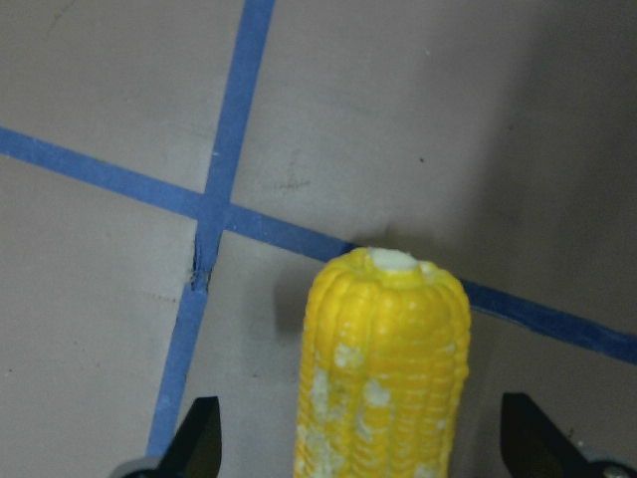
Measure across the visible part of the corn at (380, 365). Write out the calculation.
Actual size: about 4.7 cm
Edges: (301, 360), (467, 372)
Apparent size = sqrt((467 - 301)^2 + (372 - 360)^2) = 166 px
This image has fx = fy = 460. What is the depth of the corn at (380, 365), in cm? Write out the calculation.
Depth = focal length * actual size / apparent size = 460 * 4.7 / 166 = 13.0 cm
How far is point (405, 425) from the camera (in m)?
0.12
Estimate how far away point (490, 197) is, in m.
0.15
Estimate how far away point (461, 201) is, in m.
0.15
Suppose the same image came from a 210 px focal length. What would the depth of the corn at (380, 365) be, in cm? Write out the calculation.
Depth = focal length * actual size / apparent size = 210 * 4.7 / 166 = 5.9 cm
